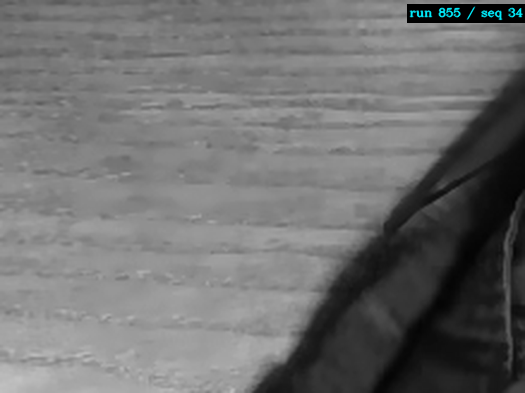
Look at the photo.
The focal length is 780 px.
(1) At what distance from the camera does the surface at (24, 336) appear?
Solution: 23.9 cm.
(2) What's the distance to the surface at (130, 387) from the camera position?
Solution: 24.8 cm.
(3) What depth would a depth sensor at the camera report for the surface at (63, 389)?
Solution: 24.2 cm.
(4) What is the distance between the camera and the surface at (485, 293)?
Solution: 24.8 cm.
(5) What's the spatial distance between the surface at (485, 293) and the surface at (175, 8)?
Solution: 12.8 cm.
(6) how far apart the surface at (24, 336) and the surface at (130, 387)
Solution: 3.8 cm.
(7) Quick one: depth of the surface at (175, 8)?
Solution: 25.3 cm.
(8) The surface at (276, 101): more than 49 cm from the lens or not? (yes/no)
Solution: No.
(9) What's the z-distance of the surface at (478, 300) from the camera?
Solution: 24.9 cm.
